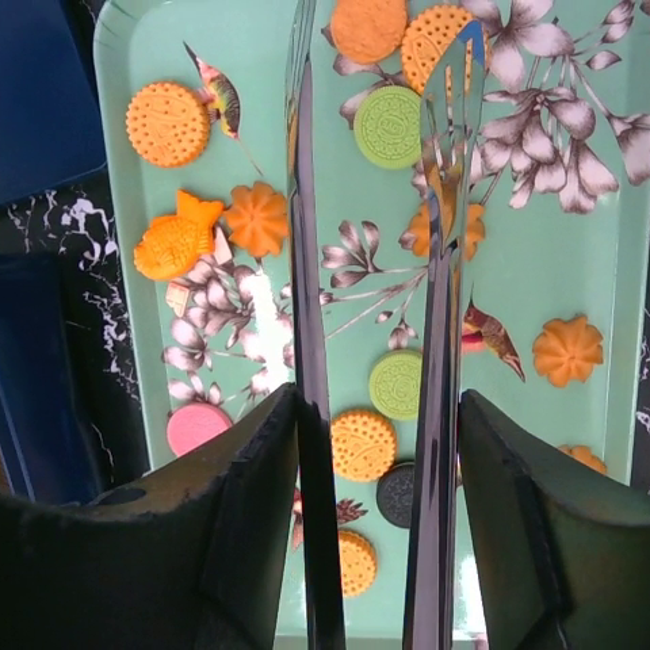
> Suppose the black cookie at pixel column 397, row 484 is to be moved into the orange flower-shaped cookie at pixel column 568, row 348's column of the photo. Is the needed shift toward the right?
yes
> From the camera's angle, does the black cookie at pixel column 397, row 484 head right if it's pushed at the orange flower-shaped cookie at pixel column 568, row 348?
yes
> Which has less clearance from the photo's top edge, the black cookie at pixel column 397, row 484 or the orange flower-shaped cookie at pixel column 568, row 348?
the orange flower-shaped cookie
